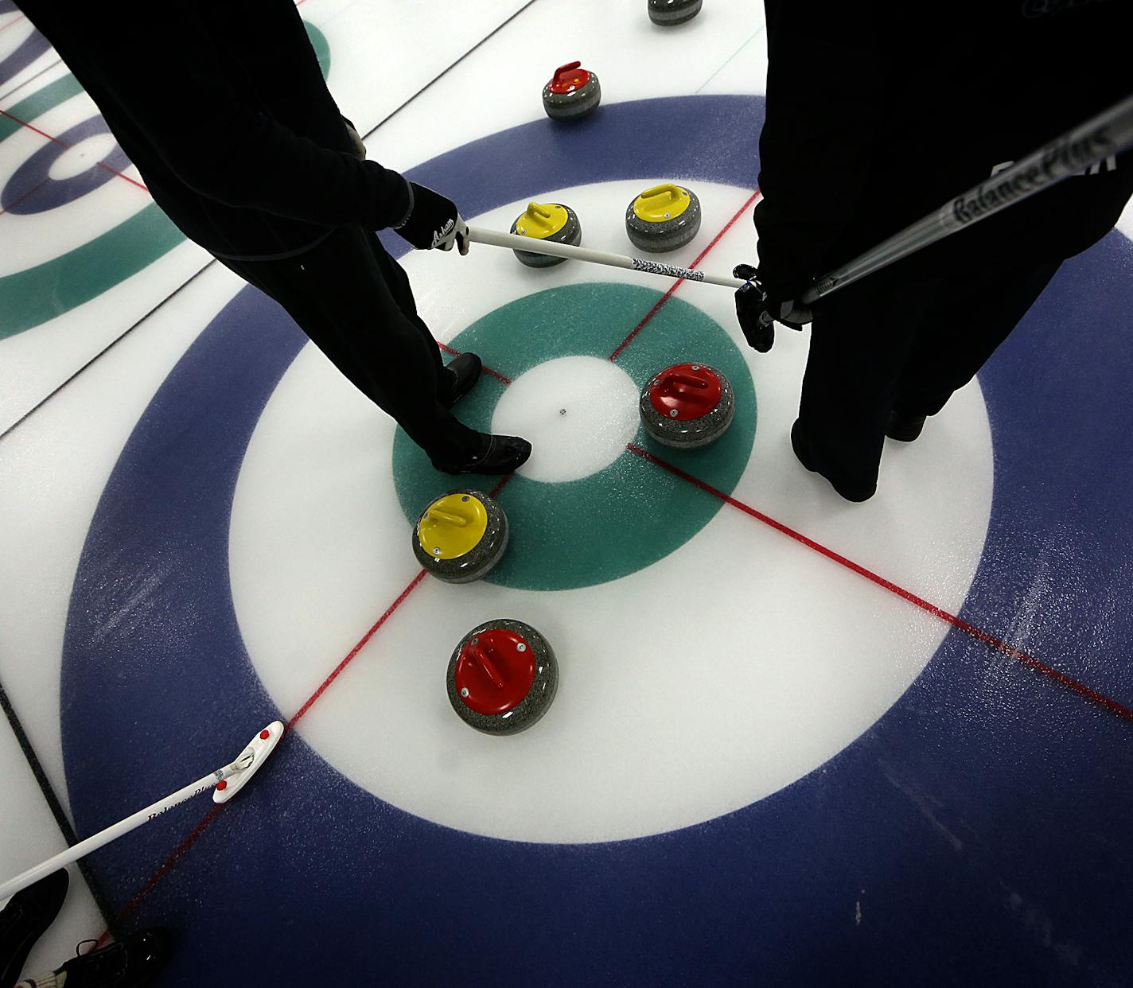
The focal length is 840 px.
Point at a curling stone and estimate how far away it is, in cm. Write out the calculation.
Position in the image: (502, 677)
Edges: (480, 729), (523, 624)
Apparent size = √((523 − 480)² + (729 − 624)²) = 113 px
Actual size ≈ 29.6 cm
Depth = focal length × actual size ÷ apparent size = 840 × 29.6 ÷ 113 = 220.0 cm
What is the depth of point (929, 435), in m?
2.446
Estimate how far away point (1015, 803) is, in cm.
192.9
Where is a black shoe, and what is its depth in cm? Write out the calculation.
Position in the image: (492, 457)
Edges: (438, 469), (531, 446)
Apparent size = √((531 − 438)² + (469 − 446)²) = 96 px
Actual size ≈ 29.4 cm
Depth = focal length × actual size ÷ apparent size = 840 × 29.4 ÷ 96 = 257.2 cm
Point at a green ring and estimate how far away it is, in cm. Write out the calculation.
Position in the image: (621, 490)
Edges: (523, 588), (659, 293)
Apparent size = √((659 − 523)² + (588 − 293)²) = 325 px
Actual size ≈ 99.8 cm
Depth = focal length × actual size ÷ apparent size = 840 × 99.8 ÷ 325 = 257.9 cm
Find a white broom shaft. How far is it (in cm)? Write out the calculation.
Position in the image: (595, 256)
Edges: (468, 234), (742, 283)
Apparent size = √((742 − 468)² + (283 − 234)²) = 278 px
Actual size ≈ 84.0 cm
Depth = focal length × actual size ÷ apparent size = 840 × 84.0 ÷ 278 = 253.8 cm
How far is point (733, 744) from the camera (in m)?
2.106
